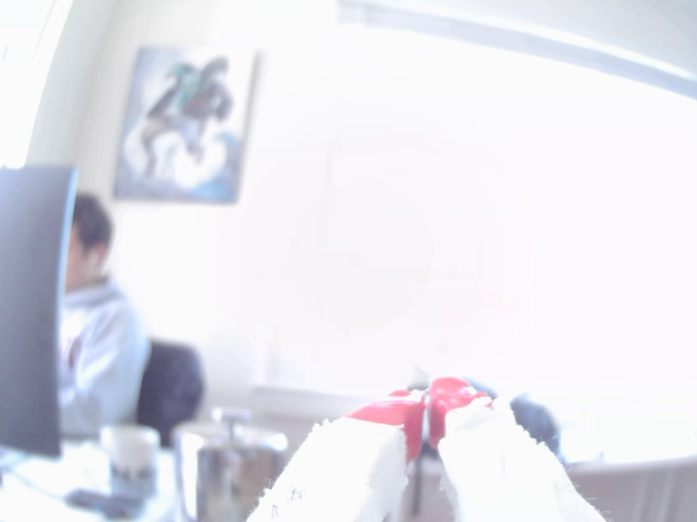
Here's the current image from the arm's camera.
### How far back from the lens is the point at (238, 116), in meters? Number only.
1.38

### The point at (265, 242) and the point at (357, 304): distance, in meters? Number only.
0.25

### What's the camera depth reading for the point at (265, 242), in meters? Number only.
1.36

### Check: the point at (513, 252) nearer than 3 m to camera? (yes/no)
Yes.

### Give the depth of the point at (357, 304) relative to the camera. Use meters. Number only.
1.36

